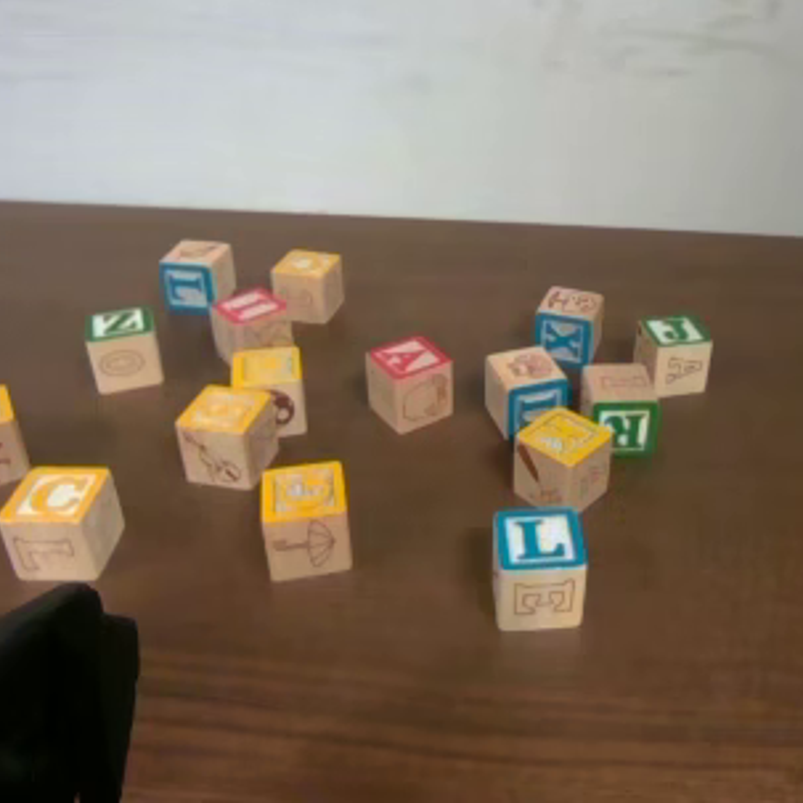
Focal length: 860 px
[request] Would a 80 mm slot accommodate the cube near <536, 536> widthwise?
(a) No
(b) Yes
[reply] b
